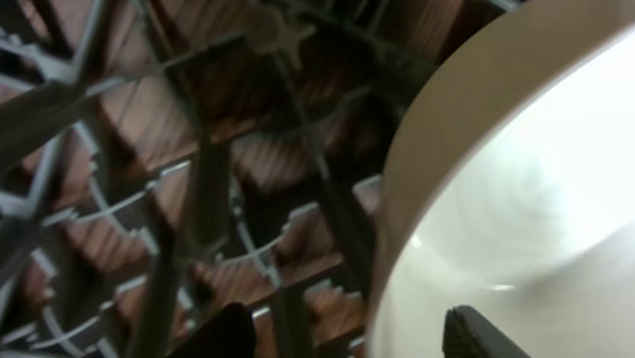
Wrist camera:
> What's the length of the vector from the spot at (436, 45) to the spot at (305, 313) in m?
0.128 m.
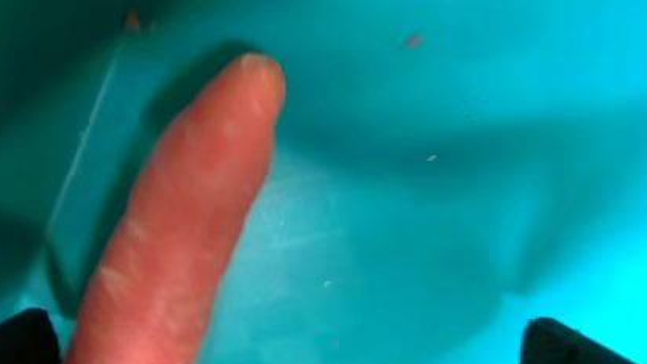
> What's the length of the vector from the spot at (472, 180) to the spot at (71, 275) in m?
0.078 m.
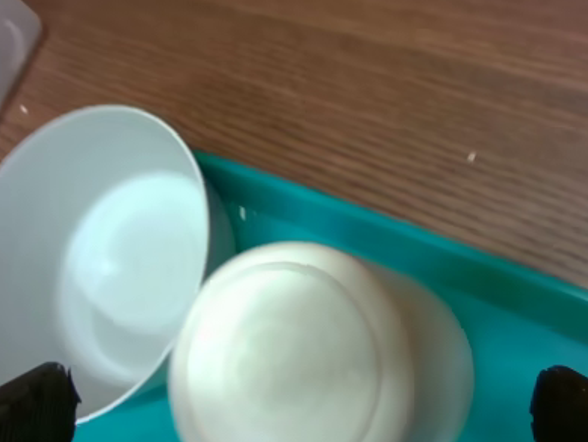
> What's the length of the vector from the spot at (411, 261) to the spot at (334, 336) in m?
0.086 m.
